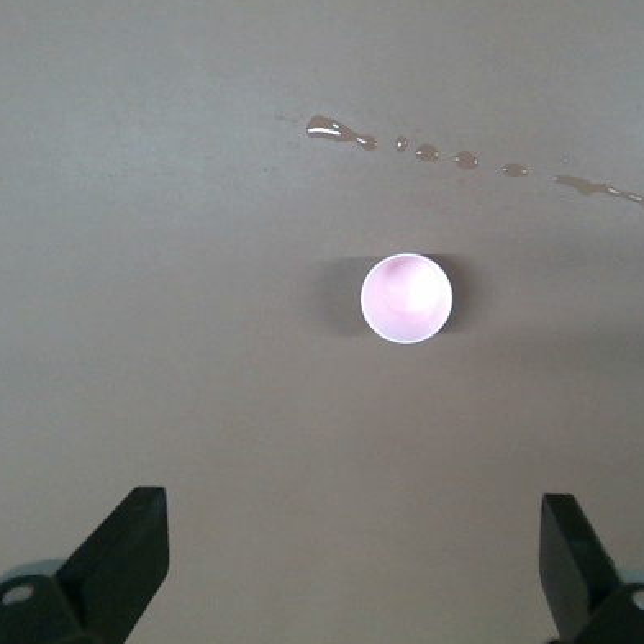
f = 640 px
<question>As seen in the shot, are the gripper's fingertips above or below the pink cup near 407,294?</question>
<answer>Below</answer>
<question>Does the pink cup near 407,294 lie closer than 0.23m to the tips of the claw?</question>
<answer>Nope</answer>
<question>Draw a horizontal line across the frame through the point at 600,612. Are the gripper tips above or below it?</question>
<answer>Above</answer>
